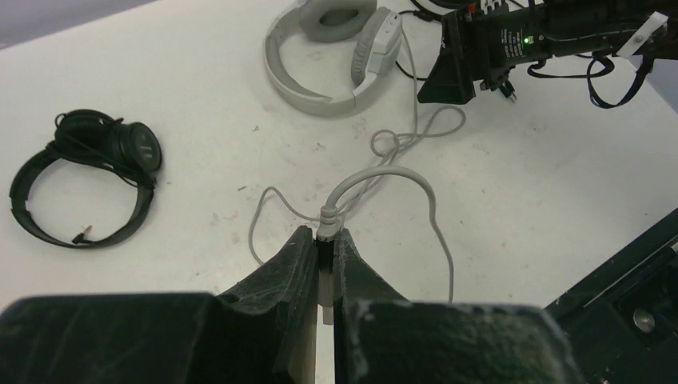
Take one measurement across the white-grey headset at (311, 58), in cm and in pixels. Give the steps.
True size ≈ 18.9 cm
Edge pixels: (265, 58), (396, 58)
Size in the image = 396 - 265 = 131 px
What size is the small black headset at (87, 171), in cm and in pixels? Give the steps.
True size ≈ 17.2 cm
Edge pixels: (67, 247), (103, 113)
Size in the image = √((103 - 67)² + (247 - 113)²) = 139 px
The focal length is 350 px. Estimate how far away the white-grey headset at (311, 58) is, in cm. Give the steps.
Distance from the camera = focal length × true size / size in the image = 350 × 18.9 / 131 = 50.5 cm
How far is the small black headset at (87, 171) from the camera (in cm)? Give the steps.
Distance from the camera = focal length × true size / size in the image = 350 × 17.2 / 139 = 43.3 cm
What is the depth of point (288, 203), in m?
0.472
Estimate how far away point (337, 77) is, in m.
0.543
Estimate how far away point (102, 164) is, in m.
0.415
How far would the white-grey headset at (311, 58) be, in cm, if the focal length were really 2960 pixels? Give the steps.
Distance from the camera = focal length × true size / size in the image = 2960 × 18.9 / 131 = 427.1 cm
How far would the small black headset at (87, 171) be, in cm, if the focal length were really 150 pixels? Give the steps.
Distance from the camera = focal length × true size / size in the image = 150 × 17.2 / 139 = 18.6 cm
